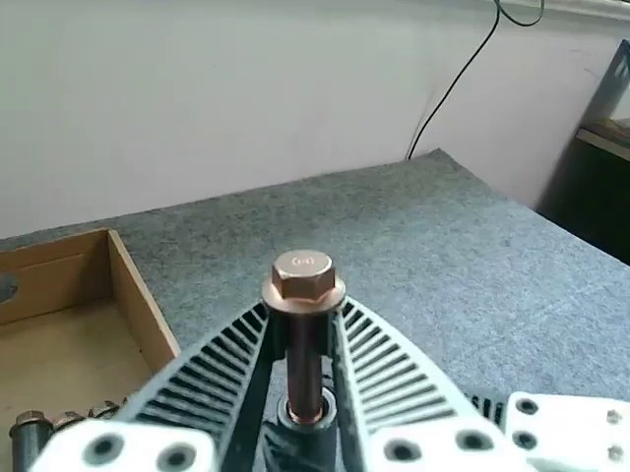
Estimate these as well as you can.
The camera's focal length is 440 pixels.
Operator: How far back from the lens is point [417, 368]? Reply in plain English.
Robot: Depth: 9.3 cm.
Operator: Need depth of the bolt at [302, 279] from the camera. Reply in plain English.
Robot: Approximately 11.5 cm.
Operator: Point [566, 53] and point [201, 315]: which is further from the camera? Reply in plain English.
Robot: Point [566, 53], I'd say.
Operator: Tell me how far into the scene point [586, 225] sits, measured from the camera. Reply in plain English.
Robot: Around 122.1 cm.
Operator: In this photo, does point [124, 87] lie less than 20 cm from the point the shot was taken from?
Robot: No.
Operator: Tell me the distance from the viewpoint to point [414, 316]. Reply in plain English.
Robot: Somewhere near 40.6 cm.
